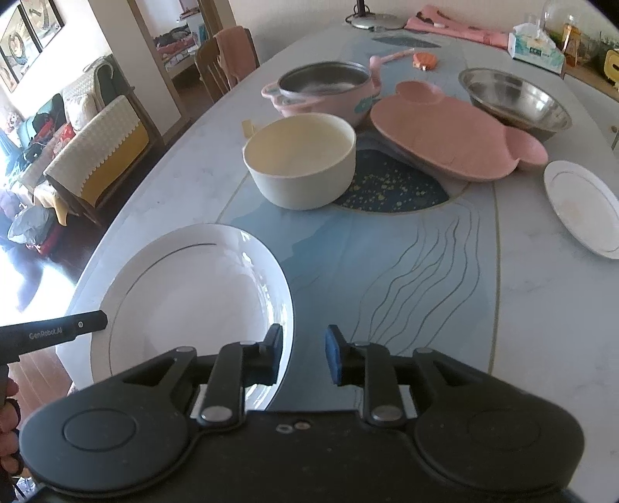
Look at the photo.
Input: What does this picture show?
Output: A black two-jawed gripper is in front of a table set with plates, bowls and a pot, with a cluttered living area in the background.
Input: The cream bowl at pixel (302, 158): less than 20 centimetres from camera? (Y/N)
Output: N
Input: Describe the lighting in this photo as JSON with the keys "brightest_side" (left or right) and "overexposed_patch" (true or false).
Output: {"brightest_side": "left", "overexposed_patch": true}
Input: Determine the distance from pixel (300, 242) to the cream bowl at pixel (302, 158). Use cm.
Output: 10.7
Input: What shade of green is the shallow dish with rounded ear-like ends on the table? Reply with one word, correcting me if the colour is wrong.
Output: Pink
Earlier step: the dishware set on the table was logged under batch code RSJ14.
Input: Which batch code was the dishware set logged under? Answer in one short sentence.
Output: The dishware set was logged under batch code RSJ14.
